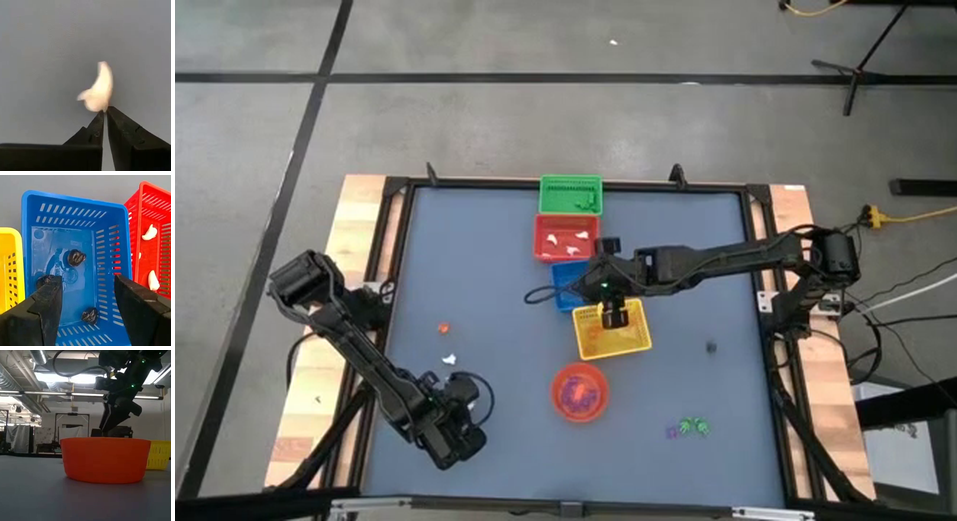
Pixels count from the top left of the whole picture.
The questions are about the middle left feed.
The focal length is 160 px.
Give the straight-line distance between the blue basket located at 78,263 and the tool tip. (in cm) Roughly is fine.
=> About 9 centimetres.
